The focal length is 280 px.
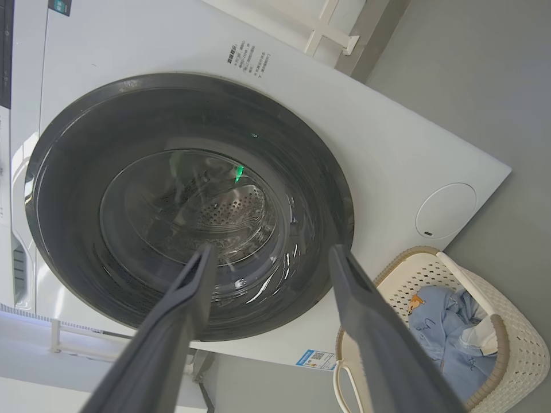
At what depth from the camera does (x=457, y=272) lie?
1.140 feet

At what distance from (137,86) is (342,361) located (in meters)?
0.524

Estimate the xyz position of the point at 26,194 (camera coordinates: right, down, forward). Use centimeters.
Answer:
(-32.4, -1.5, 34.7)

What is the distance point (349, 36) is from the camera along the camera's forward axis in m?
1.028

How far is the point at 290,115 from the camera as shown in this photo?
30.9 cm

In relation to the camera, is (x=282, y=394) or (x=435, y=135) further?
(x=282, y=394)

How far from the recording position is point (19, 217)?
1.234ft

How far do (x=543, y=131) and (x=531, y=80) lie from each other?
4.45 inches

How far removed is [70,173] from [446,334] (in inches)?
21.60

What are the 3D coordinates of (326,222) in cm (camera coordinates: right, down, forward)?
(7.1, 2.2, 39.9)

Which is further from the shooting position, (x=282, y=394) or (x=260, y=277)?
(x=282, y=394)

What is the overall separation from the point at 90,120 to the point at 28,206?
15.7 centimetres

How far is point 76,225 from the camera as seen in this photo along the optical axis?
0.388 m

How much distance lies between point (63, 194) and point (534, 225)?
65.6 cm

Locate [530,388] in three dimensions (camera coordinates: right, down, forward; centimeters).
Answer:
(28.7, 20.5, 31.3)

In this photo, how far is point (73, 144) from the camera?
1.050 ft

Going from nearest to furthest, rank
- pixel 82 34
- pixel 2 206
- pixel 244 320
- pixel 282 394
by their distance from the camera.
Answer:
pixel 82 34
pixel 2 206
pixel 244 320
pixel 282 394

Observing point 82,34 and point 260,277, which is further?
point 260,277

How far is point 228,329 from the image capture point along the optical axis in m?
0.503

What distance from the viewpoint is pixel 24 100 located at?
30.3 cm

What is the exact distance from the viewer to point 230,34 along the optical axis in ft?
0.991

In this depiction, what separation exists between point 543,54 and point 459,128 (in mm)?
172

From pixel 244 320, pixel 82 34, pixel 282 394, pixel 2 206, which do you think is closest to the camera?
pixel 82 34
